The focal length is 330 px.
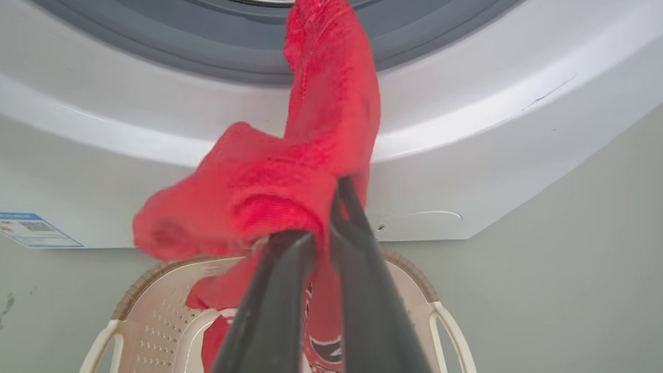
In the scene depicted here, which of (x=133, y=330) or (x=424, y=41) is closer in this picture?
(x=424, y=41)

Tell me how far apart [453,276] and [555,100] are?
0.341 meters

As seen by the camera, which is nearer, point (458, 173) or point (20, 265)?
point (458, 173)

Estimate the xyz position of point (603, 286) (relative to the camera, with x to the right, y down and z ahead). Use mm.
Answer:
(440, 163, 534)

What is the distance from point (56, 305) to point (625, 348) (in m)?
0.783

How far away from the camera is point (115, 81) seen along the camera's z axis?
21.2cm

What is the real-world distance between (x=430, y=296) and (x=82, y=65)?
345mm

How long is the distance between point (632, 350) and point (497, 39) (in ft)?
1.831

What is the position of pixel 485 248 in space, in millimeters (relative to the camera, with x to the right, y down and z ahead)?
(248, 100, 538)

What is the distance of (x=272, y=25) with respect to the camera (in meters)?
0.231

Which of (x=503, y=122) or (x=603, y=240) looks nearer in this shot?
(x=503, y=122)

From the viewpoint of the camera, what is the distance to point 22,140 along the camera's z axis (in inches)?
8.96

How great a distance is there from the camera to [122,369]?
0.918ft

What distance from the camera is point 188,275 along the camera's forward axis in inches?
12.89

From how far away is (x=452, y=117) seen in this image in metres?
0.256

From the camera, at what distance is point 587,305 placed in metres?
0.514

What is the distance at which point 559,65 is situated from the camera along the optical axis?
0.704 feet

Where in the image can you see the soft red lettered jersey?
[267, 185]
